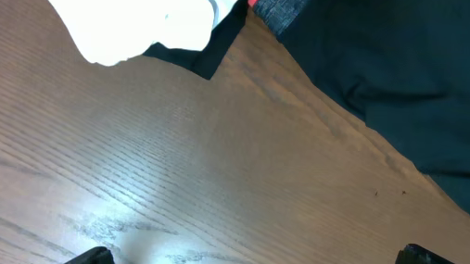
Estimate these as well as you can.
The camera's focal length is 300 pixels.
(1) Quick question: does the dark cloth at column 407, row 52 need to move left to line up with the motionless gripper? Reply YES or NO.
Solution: YES
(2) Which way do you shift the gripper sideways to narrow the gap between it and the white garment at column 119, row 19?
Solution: left
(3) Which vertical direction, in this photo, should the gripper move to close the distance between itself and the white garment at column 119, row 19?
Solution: up
